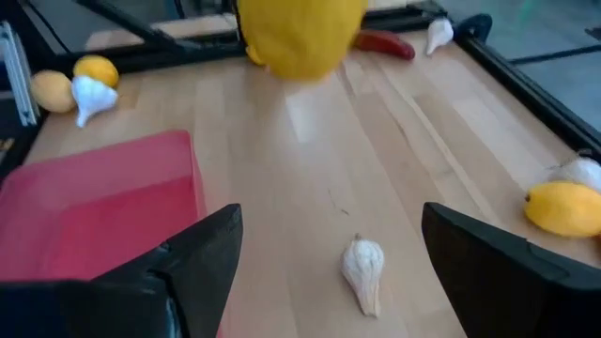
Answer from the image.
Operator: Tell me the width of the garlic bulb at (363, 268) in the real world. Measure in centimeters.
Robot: 3.4 centimeters
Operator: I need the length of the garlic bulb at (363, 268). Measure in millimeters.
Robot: 59 millimeters
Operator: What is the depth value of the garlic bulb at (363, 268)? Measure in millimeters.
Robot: 267 millimeters
